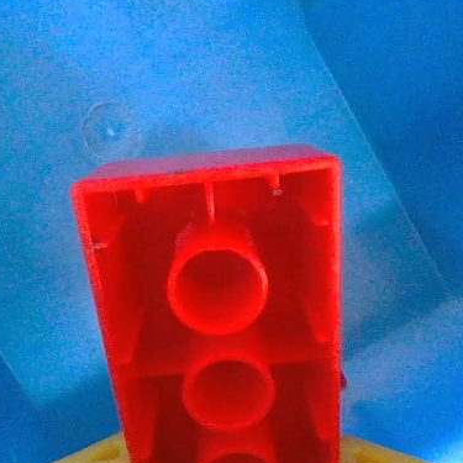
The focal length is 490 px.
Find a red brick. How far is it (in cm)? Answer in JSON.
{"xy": [226, 380], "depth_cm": 7.5}
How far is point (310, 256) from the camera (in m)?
0.068
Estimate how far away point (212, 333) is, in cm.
6.7
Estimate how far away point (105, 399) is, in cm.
14.7
